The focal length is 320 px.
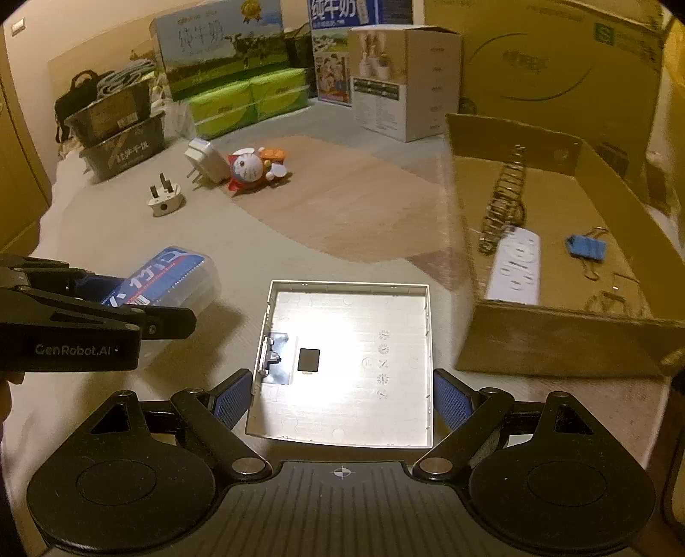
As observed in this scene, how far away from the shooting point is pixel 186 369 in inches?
8.02

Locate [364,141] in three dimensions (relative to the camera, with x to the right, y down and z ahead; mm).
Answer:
(36, -235, 445)

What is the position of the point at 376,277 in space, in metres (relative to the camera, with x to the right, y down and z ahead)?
(0.028, -0.015, 0.249)

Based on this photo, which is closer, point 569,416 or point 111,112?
point 569,416

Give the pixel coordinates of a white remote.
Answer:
(518, 266)

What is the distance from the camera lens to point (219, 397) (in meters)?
0.10

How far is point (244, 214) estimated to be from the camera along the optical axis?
0.33 meters

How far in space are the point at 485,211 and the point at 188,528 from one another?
0.34 metres

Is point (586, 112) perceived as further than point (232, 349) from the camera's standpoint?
Yes

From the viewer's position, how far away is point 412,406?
12.7 cm

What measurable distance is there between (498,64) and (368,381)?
49.5 cm

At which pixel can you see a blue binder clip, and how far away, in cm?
[585,247], 23.8 cm

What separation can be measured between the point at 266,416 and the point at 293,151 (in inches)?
16.19

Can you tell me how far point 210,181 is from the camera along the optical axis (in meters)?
0.40

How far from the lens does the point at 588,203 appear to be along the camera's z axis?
0.31m

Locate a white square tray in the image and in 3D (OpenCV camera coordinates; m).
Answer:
(347,364), at (0.003, 0.030, 0.139)

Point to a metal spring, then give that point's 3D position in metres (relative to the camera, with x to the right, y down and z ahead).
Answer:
(505, 197), at (0.158, -0.095, 0.268)

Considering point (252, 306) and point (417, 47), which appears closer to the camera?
point (252, 306)

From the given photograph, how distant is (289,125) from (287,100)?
0.10 metres

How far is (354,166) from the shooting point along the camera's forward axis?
385 millimetres

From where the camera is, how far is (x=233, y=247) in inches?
11.43
